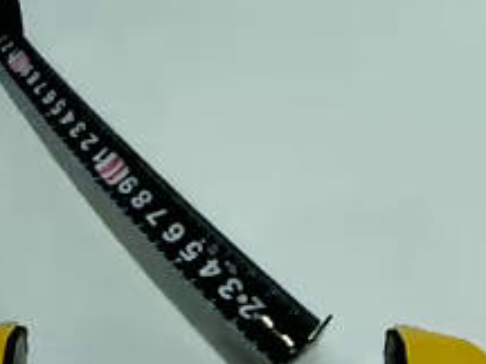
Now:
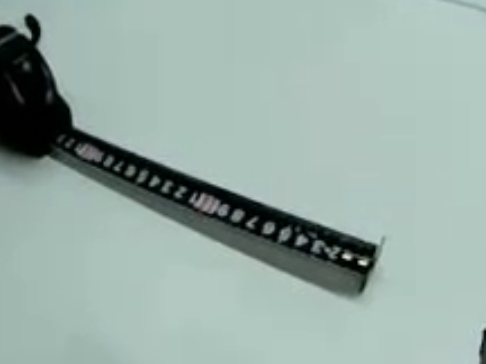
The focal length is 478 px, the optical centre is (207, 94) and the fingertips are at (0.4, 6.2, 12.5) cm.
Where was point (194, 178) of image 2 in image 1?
[111, 130]
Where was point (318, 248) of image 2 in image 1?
[230, 290]
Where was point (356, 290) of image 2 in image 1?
out of view
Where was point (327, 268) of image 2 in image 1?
[229, 329]
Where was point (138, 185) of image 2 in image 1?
[47, 118]
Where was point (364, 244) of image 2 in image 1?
[301, 312]
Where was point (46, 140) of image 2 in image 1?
out of view
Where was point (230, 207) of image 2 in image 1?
[138, 184]
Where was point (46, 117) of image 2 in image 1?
out of view
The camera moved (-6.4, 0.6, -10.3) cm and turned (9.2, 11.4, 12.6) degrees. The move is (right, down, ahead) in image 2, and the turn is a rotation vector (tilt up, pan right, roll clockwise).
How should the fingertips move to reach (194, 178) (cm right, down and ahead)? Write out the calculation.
Same point in image 1: (111, 130)
Lens distortion: small
Corrected for the turn = (111, 130) rotated by (-9.2, -11.4, -12.6) degrees = (23, 247)
Disparity in x = 23 - 194 = -171 px
Pixels from centre = 23 - 207 = -184 px
Depth = (focal length * move right - pixels from centre * move ahead) / disparity = (478 * (-6.4) - (-184) * (-10.3)) / (-171) = (-3059.2 - 1895.2) / (-171) = -4954.4 / (-171) = 29.0 cm
Right of the camera = (x - centre x) * depth / focal length = (194 - 207) * 29.0 / 478 = -0.8 cm
Down from the camera = (y - centre y) * depth / focal length = (178 - 94) * 29.0 / 478 = 5.1 cm
From the fingertips = (right, down, depth) - fingertips = (-0.8, 5.1, 29.0) - (0.4, 6.2, 12.5) = (-1.2, -1.1, 16.5) cm
Would closing now pinch that exact spot? no
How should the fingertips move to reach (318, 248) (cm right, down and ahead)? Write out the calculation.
Same point in image 1: (230, 290)
Lens distortion: large, but it mostly cancels out here
Corrected for the turn = (230, 290) rotated by (-9.2, -11.4, -12.6) degrees = (188, 387)
Disparity in y = 387 - 248 = 139 px
Pixels from centre = 387 - 94 = 293 px
Depth = (focal length * move down - pixels from centre * move ahead) / disparity = (478 * 0.6 - 293 * (-10.3)) / 139 = (286.8 - (-3017.9)) / 139 = 3304.7 / 139 = 23.8 cm
Right of the camera: about 5.9 cm
Down from the camera: about 8.1 cm
From the fingertips = (right, down, depth) - fingertips = (5.9, 8.1, 23.8) - (0.4, 6.2, 12.5) = (5.5, 1.9, 11.3) cm
Would closing now pinch that exact spot? no
